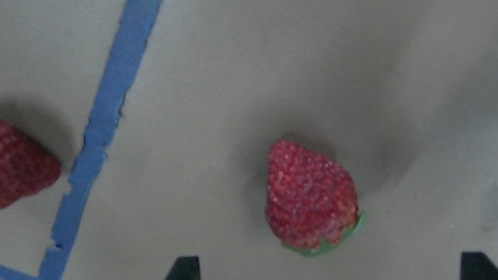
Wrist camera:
Is the strawberry seen at (311, 209) small enough across to fit a 0.6 inches opening? No.
